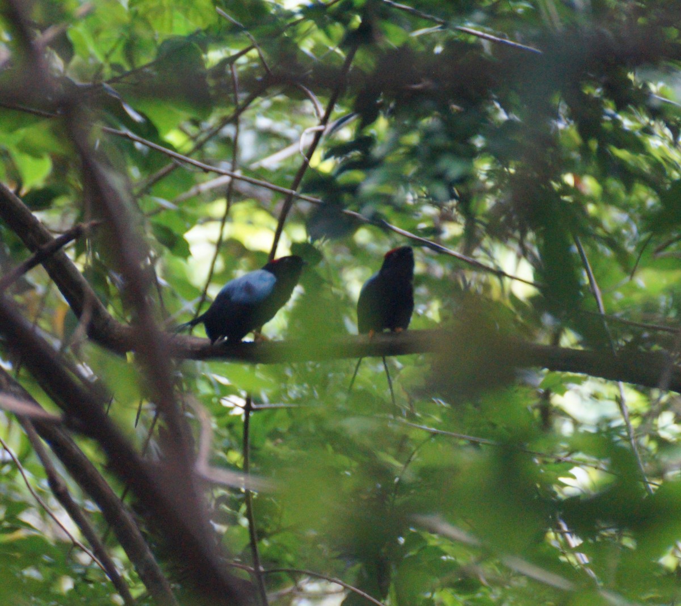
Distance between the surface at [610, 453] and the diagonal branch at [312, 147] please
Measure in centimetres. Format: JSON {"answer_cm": 39.6}
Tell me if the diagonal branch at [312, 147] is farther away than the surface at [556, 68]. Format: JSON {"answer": true}
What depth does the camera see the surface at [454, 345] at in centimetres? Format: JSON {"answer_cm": 42.7}
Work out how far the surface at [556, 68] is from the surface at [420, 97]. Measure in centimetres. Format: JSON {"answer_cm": 9.6}
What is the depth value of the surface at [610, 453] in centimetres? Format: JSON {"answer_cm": 40.0}
